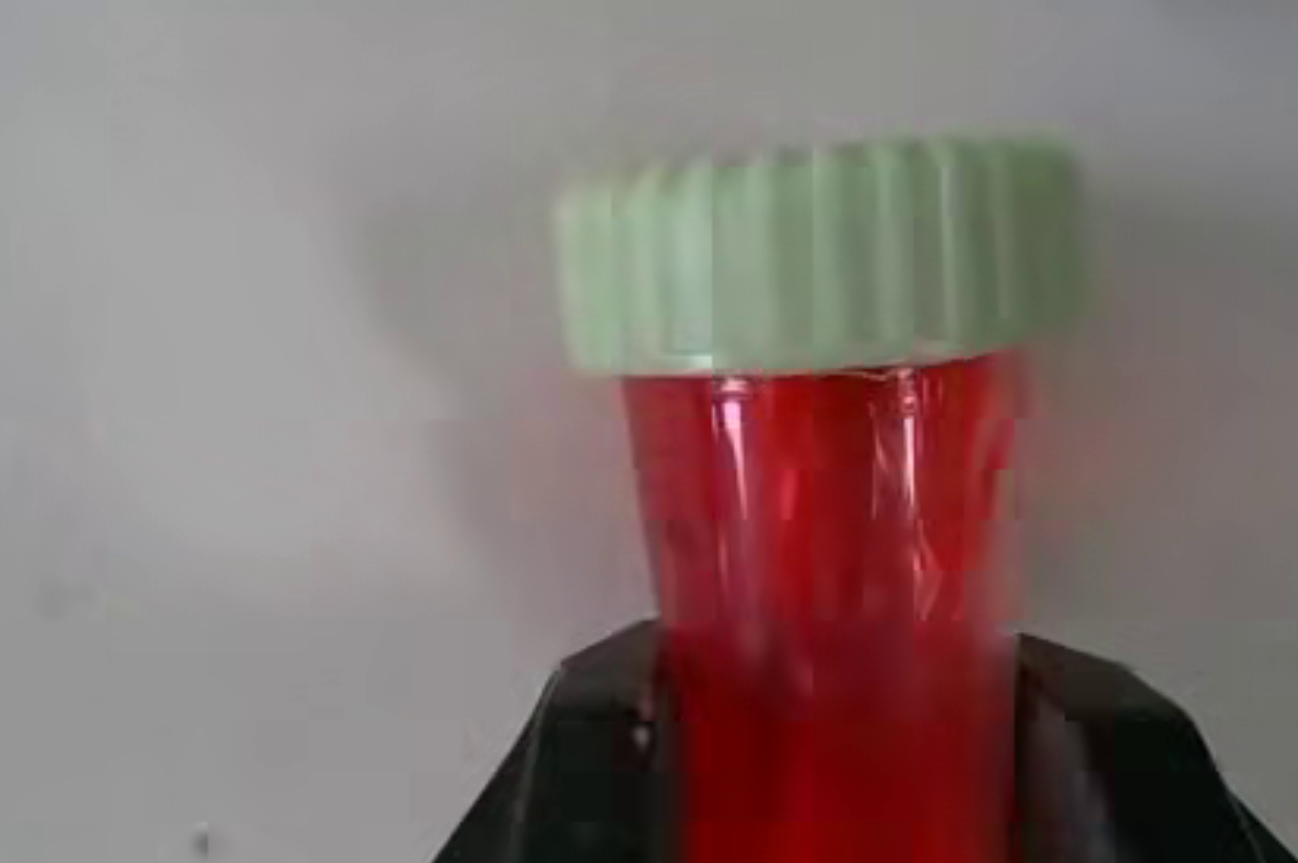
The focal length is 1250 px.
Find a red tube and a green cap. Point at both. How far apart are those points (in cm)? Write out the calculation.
Red tube: pixel (820, 508), depth ≈ 7.9 cm
Green cap: pixel (896, 253), depth ≈ 7.3 cm
Difference in the image plane ≈ 1.5 cm
Depth difference = 7.9 − 7.3 = 0.6 cm
Straight-line distance = √(difference in the image plane² + depth difference²) = √(1.5² + 0.6²) = 1.6 cm
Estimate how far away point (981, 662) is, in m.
0.083
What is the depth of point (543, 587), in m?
0.108
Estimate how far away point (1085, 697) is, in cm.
8.0
